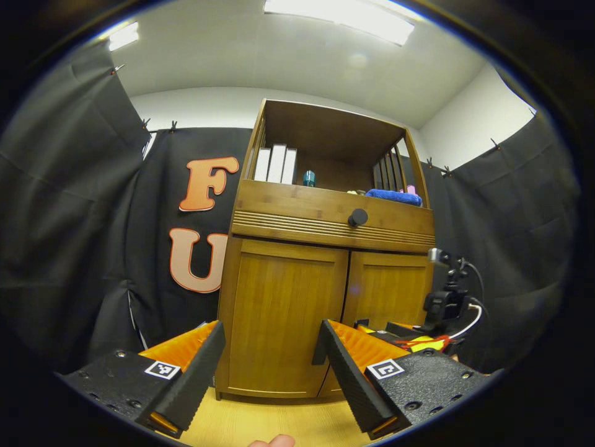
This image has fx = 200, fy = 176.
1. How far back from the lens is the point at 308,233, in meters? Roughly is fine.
0.44
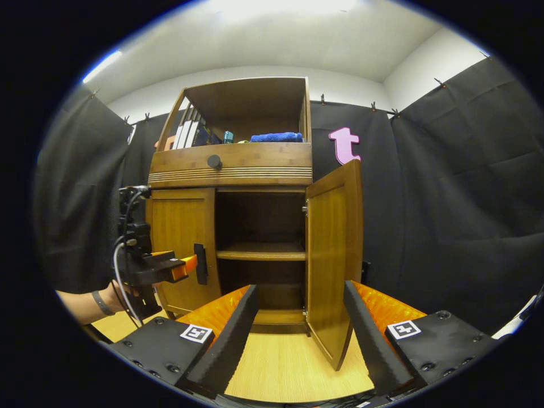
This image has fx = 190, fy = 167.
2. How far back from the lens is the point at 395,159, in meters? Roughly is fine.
0.87
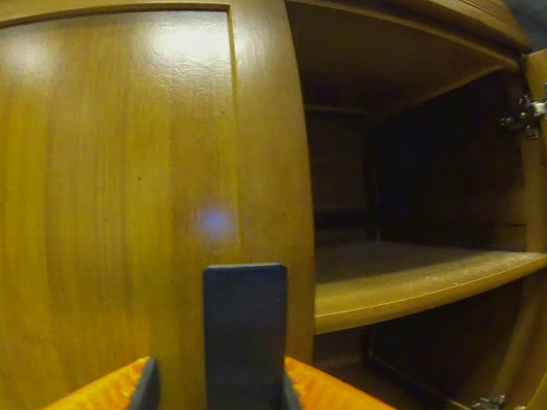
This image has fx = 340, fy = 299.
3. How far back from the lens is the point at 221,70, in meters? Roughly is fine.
0.14
